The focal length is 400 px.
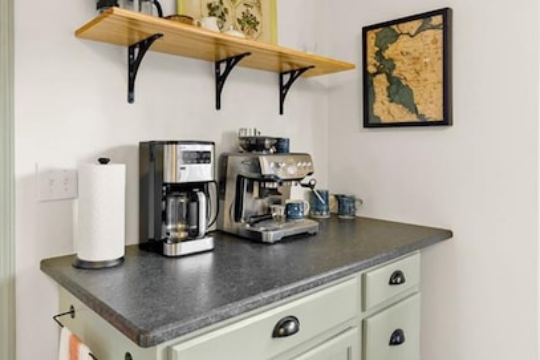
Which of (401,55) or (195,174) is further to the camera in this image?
(401,55)

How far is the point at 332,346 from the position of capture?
1.28 metres

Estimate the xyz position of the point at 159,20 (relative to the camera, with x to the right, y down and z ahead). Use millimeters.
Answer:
(-347, -501, 1180)

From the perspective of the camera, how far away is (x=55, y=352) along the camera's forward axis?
4.11 ft

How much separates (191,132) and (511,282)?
145 centimetres

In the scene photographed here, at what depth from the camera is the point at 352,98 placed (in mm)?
2191

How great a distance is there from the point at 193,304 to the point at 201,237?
1.54ft

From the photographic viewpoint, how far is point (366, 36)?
209cm

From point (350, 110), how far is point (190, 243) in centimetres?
126

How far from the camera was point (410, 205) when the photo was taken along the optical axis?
202cm

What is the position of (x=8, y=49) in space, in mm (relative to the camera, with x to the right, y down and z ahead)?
(-803, -399, 1101)

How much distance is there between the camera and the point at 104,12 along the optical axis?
1.09 metres

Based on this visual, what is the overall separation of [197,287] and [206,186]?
505 millimetres

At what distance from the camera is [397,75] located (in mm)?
1999

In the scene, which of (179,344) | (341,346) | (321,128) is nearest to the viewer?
(179,344)

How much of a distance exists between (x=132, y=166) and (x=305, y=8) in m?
1.35

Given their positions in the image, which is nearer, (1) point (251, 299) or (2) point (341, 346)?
(1) point (251, 299)

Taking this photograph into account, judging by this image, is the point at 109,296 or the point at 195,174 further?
the point at 195,174

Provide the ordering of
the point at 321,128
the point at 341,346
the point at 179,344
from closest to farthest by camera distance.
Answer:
the point at 179,344, the point at 341,346, the point at 321,128

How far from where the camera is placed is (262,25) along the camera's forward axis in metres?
1.89

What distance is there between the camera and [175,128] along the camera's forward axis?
159cm

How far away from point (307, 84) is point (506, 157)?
38.4 inches

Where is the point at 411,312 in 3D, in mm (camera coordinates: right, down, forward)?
(545, 516, 1677)
